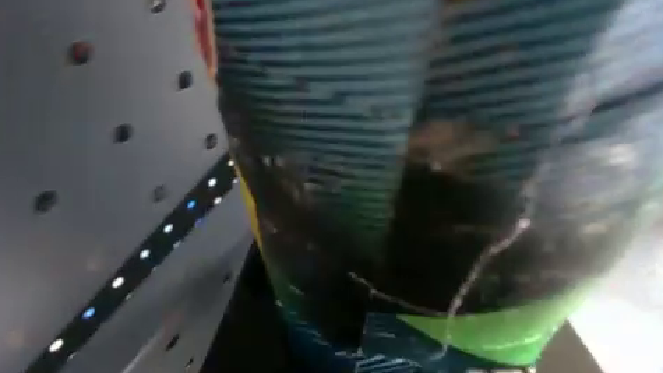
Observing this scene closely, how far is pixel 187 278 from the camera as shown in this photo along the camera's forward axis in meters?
0.163

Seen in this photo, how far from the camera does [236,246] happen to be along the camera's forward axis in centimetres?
18.1

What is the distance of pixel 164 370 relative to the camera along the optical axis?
0.558 ft

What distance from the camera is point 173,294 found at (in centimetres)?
15.9

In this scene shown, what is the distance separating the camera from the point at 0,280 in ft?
0.363

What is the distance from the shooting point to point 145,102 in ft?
0.422
